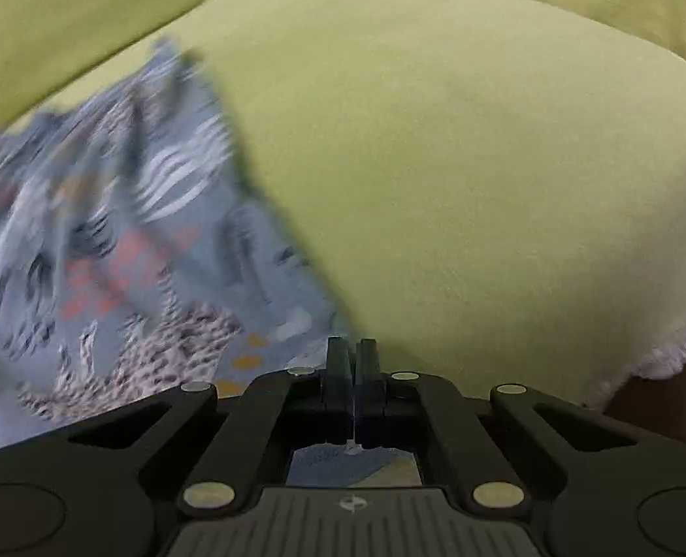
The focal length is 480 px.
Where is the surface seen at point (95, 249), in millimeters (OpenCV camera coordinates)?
(-126, -13, 226)

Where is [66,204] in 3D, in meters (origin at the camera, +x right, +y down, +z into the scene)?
(-0.165, -0.041, 0.255)

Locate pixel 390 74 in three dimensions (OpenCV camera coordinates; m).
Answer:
(0.030, -0.129, 0.288)

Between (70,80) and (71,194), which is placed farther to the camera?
(70,80)

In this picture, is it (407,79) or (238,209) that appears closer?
(238,209)

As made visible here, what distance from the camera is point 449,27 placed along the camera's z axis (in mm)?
312

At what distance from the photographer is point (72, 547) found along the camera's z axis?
4.3cm

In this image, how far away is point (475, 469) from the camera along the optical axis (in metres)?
0.063

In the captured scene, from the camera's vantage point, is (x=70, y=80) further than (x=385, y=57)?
Yes

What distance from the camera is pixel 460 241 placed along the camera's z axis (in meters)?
0.198

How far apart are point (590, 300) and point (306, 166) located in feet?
0.516

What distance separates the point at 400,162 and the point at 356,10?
0.230 m

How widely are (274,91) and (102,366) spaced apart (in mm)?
215

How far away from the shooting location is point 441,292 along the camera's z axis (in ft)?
0.632

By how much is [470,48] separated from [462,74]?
35 mm

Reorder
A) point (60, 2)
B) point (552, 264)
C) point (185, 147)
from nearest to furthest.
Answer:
point (552, 264), point (185, 147), point (60, 2)

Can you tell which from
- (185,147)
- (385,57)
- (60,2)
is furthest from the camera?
(60,2)

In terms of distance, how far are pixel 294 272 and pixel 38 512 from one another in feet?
0.505

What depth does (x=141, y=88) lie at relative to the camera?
1.055ft

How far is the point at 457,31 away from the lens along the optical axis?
12.06 inches

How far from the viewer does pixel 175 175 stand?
240mm

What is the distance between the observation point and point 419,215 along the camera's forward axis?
0.687 ft

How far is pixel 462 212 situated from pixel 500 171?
0.031m
